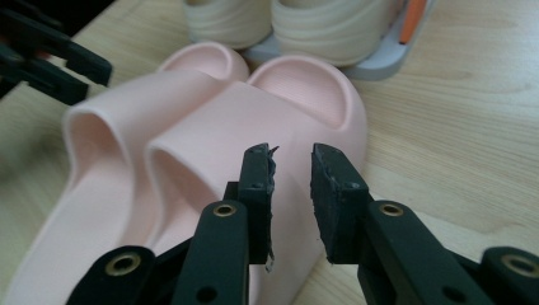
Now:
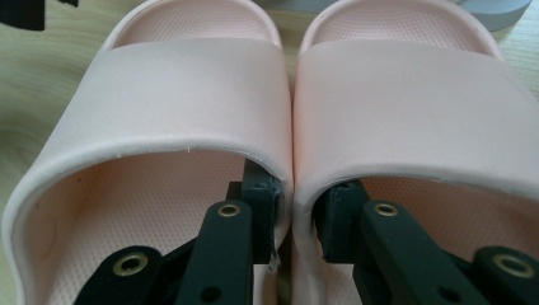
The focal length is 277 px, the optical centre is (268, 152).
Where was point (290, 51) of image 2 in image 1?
hidden
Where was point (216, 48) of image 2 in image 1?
[159, 85]
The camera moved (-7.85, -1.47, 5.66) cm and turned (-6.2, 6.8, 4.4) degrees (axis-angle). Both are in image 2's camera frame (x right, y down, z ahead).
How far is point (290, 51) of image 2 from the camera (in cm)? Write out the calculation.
In image 1: hidden, so can't triangulate
Depth by eye ≈ 19.5 cm
